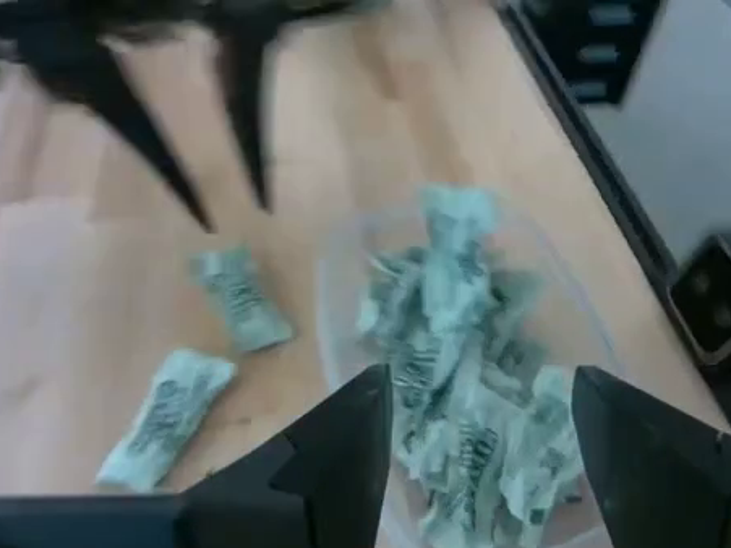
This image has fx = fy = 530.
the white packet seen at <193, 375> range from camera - 0.213 m
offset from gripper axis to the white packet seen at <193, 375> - left 0.110 m and down 0.048 m
